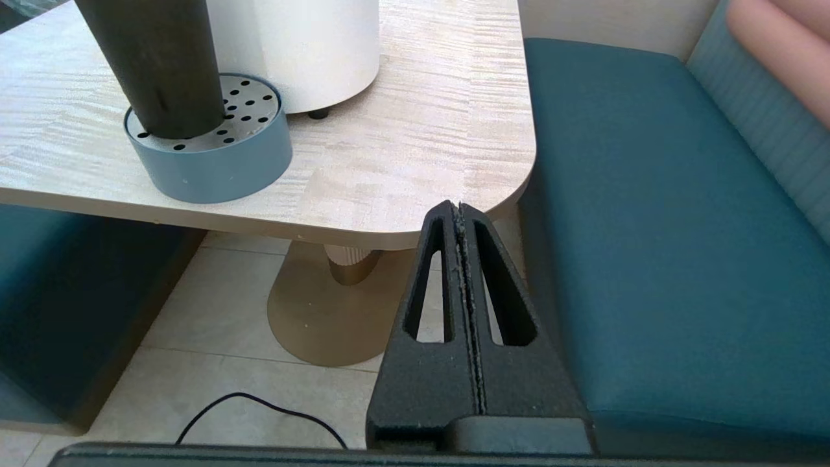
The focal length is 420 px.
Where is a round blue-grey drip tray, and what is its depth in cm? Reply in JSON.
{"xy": [211, 167], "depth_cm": 31.0}
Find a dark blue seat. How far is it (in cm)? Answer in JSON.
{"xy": [678, 261], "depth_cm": 71.5}
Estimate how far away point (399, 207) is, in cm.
33.8
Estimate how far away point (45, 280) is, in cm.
70.5
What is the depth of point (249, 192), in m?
0.341
